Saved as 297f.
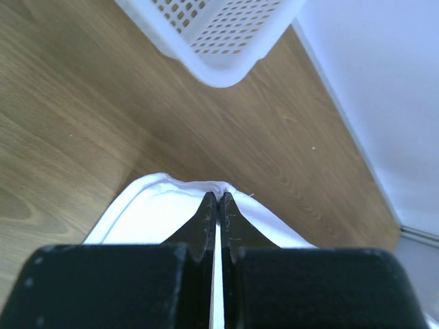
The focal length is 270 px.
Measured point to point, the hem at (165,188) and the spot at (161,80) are 12cm apart.
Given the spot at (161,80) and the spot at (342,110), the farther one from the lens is the spot at (342,110).
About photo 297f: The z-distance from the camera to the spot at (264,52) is 25cm.
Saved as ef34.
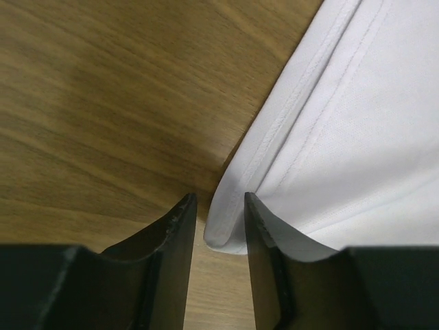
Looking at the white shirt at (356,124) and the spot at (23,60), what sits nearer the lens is the spot at (23,60).
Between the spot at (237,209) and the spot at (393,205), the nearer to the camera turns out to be the spot at (237,209).
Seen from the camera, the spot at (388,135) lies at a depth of 18cm.
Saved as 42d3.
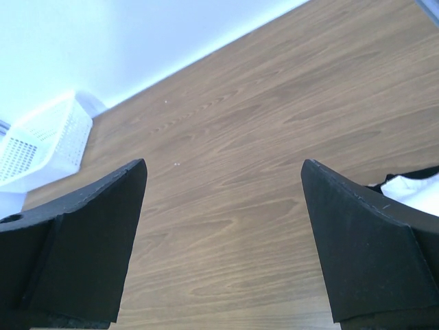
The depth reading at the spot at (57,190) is 83cm.
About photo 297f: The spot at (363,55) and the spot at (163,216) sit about 39cm from each other.
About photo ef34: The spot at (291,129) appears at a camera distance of 16cm.
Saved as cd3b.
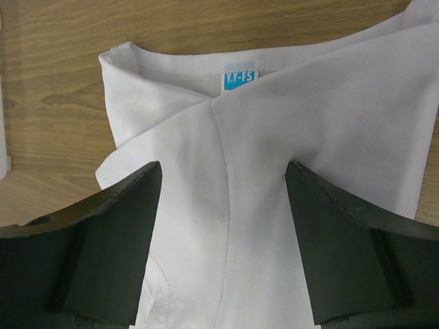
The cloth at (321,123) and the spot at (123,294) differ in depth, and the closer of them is the spot at (123,294).
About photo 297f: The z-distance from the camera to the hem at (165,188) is 32cm.
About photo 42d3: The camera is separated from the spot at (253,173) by 49cm.
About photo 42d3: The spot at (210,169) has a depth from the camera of 55cm.
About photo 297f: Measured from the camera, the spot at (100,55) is 26cm away.
